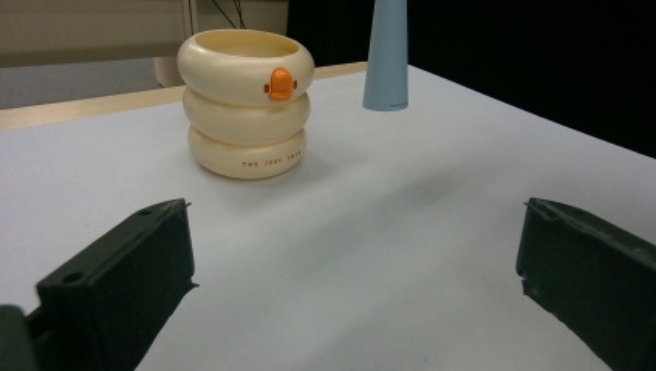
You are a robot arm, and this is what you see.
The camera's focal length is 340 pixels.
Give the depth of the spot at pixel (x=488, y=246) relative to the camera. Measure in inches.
Roughly 10.3 in from the viewpoint.
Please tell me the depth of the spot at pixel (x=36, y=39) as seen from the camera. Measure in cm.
It's roughly 121.1 cm from the lens.
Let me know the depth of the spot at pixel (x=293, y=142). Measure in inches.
The spot at pixel (x=293, y=142) sits about 11.0 in away.
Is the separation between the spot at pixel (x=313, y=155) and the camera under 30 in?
yes
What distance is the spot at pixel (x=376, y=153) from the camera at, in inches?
Maybe 14.0 in.
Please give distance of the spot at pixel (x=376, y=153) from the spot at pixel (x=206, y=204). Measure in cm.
18.3 cm or so.
